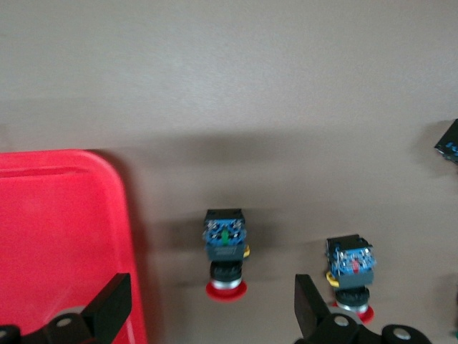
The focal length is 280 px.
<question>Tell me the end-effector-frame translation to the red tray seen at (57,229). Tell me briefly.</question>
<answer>Looks like 14.9cm to the left, 0.4cm up and 8.9cm forward.</answer>
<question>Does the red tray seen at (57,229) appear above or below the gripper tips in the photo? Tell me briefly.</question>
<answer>In the photo, the red tray seen at (57,229) is above the gripper tips.</answer>
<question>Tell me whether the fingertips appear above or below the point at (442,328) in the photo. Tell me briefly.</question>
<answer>In the photo, the fingertips are above the point at (442,328).</answer>
